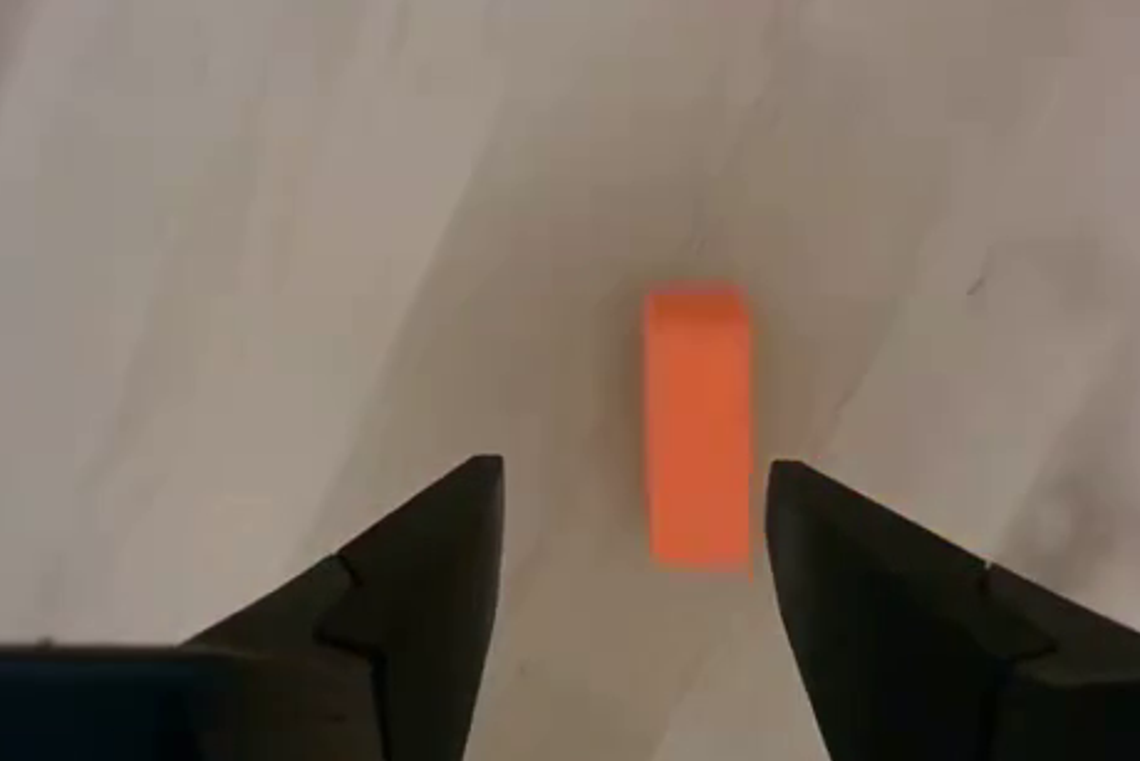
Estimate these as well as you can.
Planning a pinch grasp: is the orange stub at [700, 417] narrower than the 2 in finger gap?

yes

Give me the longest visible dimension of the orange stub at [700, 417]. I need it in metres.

0.060

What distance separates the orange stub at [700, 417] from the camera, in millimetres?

165

